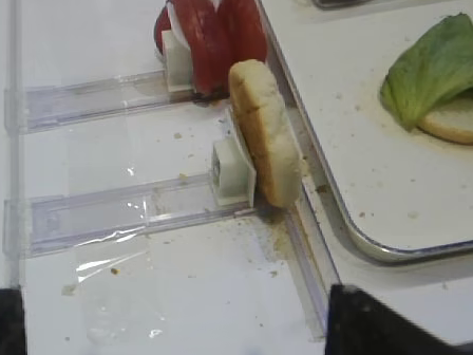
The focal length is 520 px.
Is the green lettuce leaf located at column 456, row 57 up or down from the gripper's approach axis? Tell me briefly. The gripper should go up.
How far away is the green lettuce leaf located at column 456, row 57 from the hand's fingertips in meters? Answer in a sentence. The green lettuce leaf located at column 456, row 57 is located 0.31m from the end effector's fingertips.
